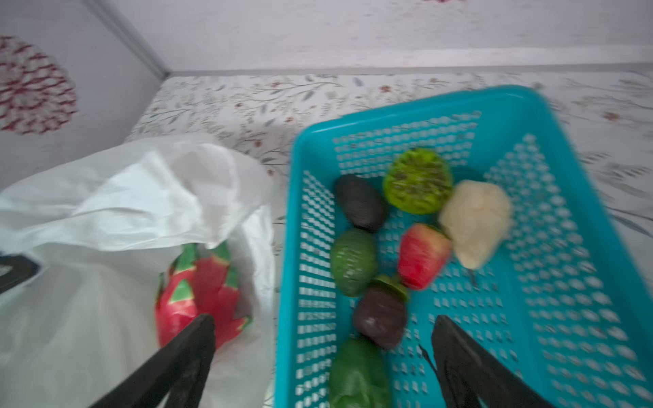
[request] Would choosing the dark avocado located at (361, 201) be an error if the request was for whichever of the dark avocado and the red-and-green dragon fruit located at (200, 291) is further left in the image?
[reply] yes
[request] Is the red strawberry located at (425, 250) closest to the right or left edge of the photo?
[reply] right
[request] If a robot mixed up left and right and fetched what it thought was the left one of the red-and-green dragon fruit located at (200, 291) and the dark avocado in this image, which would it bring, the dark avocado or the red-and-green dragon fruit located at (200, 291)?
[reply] the dark avocado
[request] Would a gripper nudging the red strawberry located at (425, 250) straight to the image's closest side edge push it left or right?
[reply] right
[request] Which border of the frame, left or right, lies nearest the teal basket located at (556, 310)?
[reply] right
